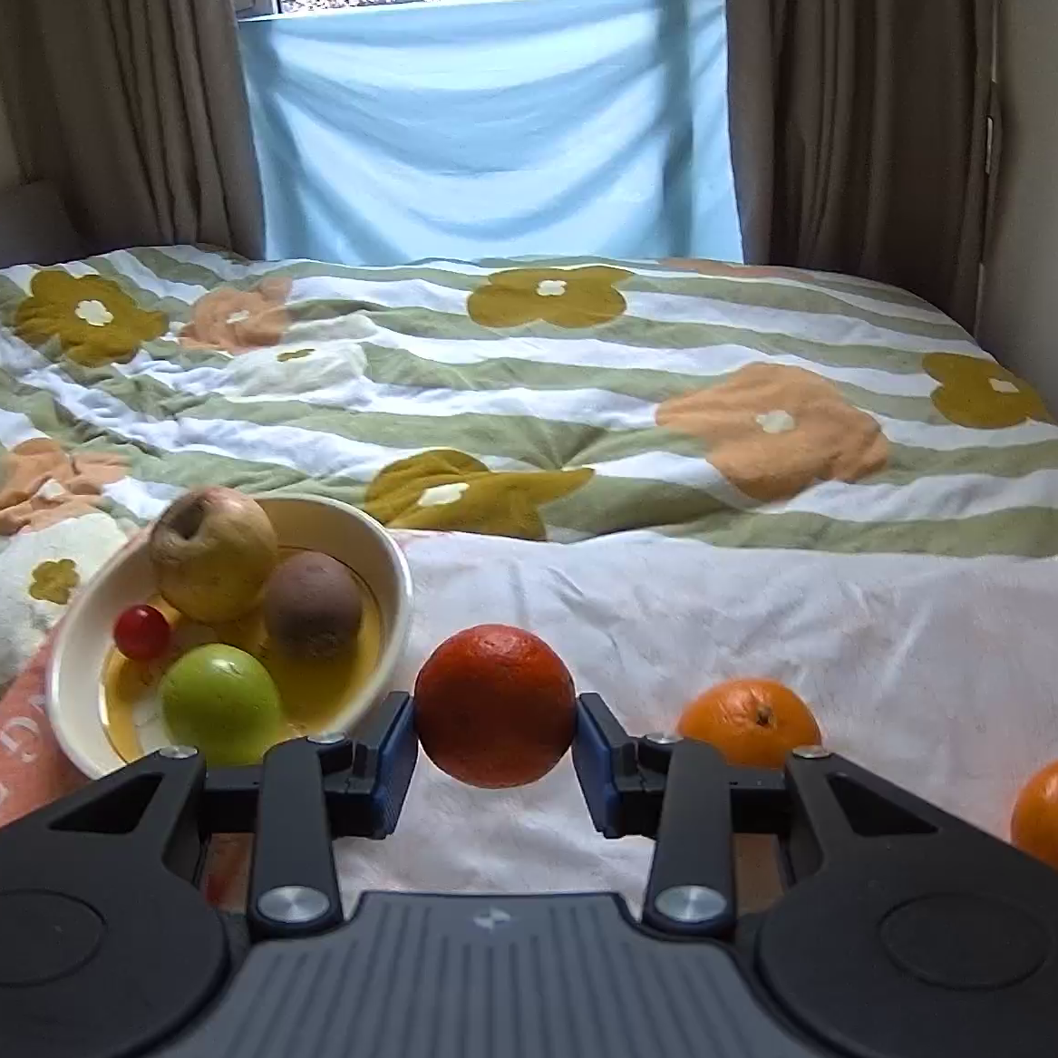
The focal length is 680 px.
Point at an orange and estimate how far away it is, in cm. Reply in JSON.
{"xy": [492, 693], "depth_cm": 12.7}
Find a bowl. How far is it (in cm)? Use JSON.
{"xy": [311, 525], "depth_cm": 37.8}
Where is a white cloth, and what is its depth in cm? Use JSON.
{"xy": [951, 676], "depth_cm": 27.8}
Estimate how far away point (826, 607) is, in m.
0.324
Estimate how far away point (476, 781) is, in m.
0.132
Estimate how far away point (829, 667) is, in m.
0.296
